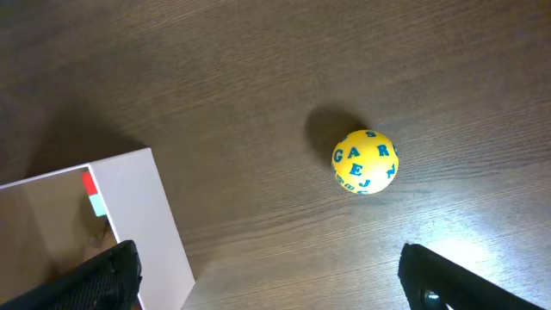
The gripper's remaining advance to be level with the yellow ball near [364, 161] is 16.4 cm.
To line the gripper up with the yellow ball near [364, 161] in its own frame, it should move 8.5 cm right and 4.4 cm down.
